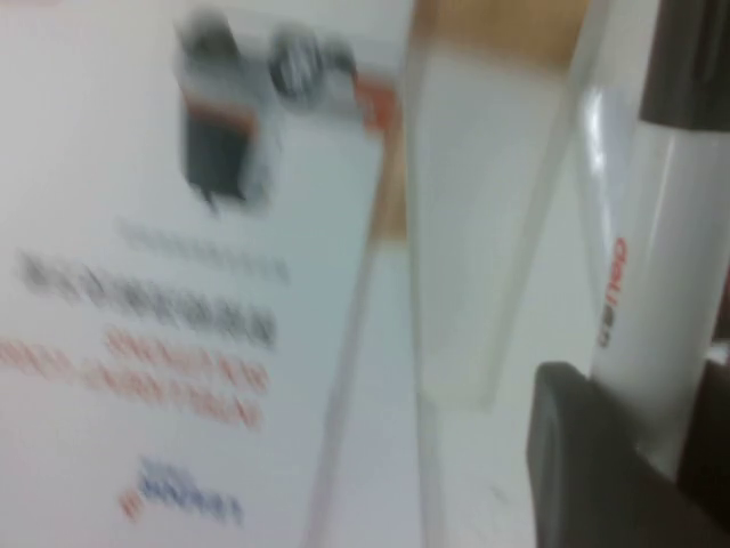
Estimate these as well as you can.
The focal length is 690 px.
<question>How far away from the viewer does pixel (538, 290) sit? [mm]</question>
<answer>227mm.</answer>
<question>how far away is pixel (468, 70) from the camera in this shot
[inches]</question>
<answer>9.4in.</answer>
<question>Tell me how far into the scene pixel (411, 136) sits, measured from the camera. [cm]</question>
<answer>24.1cm.</answer>
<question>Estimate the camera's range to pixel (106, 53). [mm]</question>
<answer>252mm.</answer>
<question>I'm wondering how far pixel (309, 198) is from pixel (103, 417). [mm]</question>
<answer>107mm.</answer>
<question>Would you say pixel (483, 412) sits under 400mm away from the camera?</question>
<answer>Yes.</answer>
